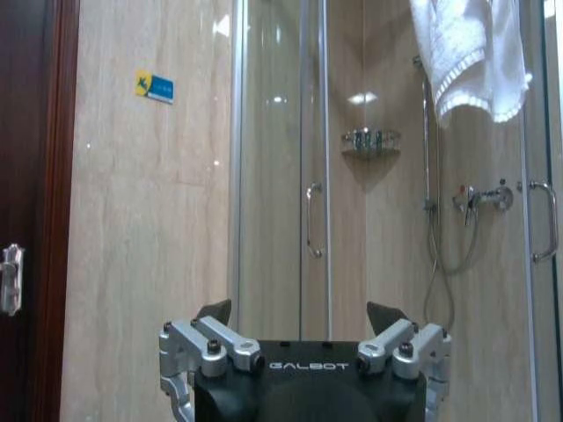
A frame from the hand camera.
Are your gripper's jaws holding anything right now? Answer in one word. No
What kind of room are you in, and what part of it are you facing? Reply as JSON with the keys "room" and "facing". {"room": "bathroom", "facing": "glass shower enclosure"}
How far away does the mixer tap at (479, 198) sit from the point where this was shot in cm? Tell me briefly. It's roughly 115.9 cm from the lens.
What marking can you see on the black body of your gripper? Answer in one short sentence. It has the word GALBOT printed on it in light letters.
